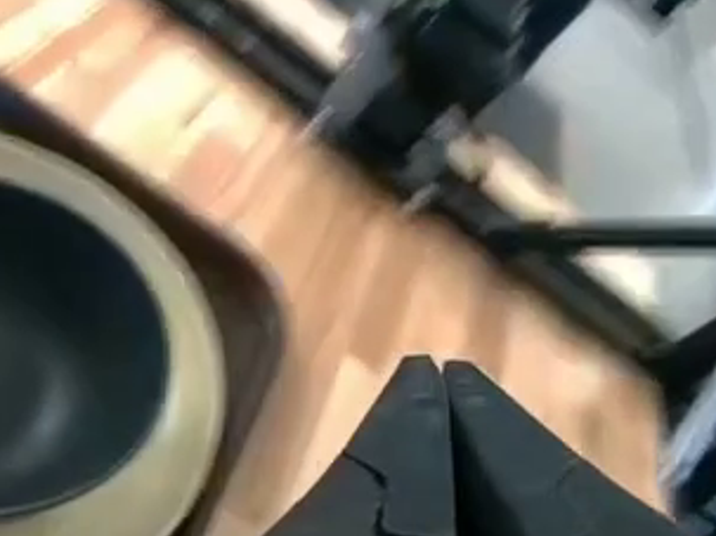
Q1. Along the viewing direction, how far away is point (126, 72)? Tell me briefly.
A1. About 56.2 cm from the camera.

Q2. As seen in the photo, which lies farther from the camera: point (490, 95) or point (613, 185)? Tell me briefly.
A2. Point (613, 185) is the farther one.

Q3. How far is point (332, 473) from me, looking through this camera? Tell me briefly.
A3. 7.3 cm from the camera.

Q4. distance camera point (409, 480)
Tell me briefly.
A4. Close to 7.1 cm.

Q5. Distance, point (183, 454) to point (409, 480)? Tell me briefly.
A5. approx 32.8 cm

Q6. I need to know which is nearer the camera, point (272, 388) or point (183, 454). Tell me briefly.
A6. The nearer one is point (183, 454).

